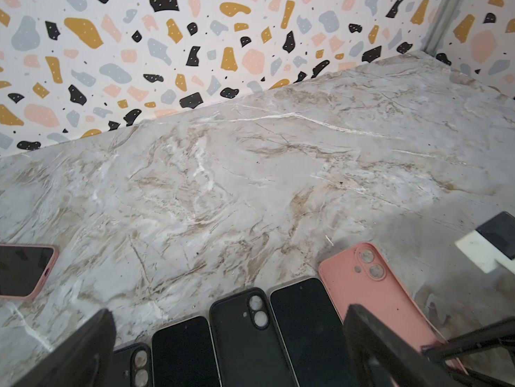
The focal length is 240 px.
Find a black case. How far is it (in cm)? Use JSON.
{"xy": [243, 330], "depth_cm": 27.8}
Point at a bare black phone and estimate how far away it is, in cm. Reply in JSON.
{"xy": [300, 323], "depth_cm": 27.5}
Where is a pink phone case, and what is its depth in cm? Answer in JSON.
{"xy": [1, 271], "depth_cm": 35.5}
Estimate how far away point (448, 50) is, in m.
0.62
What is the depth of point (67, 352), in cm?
7.1
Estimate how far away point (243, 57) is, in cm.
55.9
